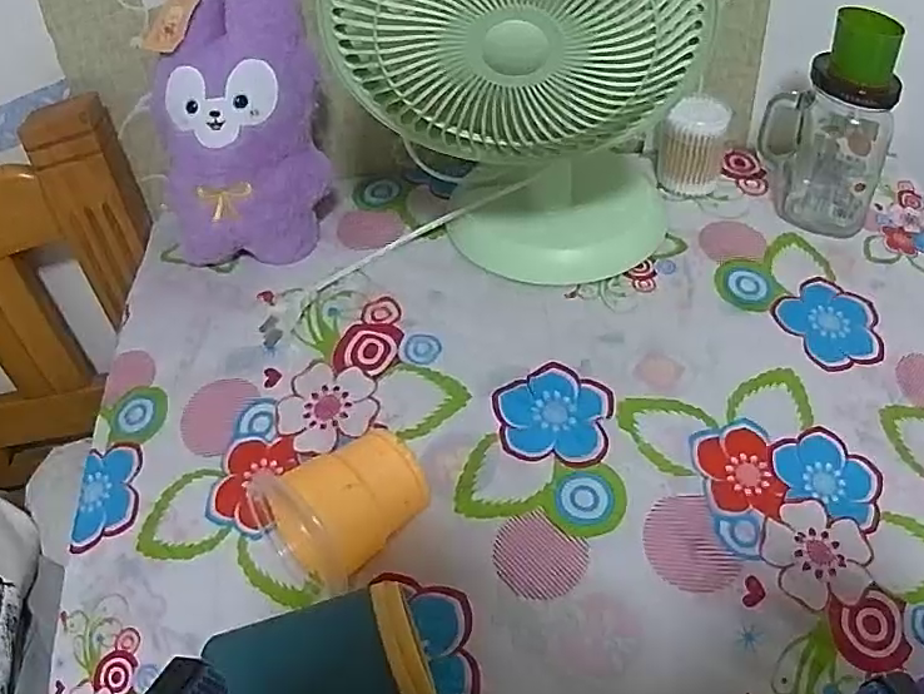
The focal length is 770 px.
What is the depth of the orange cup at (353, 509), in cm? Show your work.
Physical size ≈ 6.0 cm
Edge pixels: (316, 457), (383, 549)
Size in pixels = √((383 − 316)² + (549 − 457)²) = 114 px
Depth = focal length × physical size / size in pixels = 770 × 6.0 / 114 = 40.5 cm
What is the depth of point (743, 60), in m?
0.604
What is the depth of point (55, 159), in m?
0.512
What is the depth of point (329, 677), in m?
0.336
